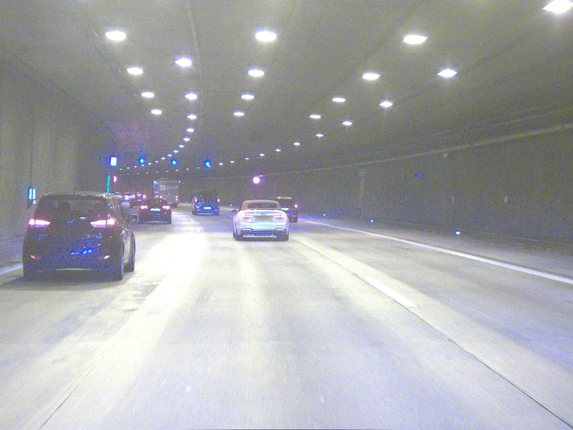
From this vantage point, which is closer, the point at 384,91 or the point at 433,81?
the point at 433,81

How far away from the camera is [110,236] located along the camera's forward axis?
20.3 meters

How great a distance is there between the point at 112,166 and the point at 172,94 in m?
23.0

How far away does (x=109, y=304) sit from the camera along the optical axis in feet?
56.2

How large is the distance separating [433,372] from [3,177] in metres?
22.5

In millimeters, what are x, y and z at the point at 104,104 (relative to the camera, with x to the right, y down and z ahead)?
(-7508, -4514, 50605)

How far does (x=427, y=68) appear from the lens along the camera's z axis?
32.6 m

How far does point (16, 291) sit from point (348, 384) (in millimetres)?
10609

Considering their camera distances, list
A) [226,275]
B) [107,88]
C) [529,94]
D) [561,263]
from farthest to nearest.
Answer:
1. [107,88]
2. [529,94]
3. [561,263]
4. [226,275]

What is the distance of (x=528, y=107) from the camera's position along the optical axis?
42.2m

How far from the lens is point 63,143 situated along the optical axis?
141ft

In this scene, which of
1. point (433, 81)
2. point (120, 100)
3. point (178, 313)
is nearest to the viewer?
point (178, 313)

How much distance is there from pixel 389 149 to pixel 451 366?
60321mm

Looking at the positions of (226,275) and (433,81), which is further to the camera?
(433,81)

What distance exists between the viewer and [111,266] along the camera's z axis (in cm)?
2035

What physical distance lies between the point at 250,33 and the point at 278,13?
3.26 meters

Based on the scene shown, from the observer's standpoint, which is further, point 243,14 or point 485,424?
point 243,14

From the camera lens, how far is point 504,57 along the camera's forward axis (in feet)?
96.4

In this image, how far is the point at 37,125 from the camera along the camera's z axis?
121 feet

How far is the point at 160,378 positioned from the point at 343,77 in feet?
87.0

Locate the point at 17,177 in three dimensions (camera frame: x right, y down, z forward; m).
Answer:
(-7.36, -1.02, 33.54)

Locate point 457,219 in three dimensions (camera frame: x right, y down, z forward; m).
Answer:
(7.51, 0.22, 53.79)

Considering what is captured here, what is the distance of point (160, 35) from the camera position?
92.7 ft
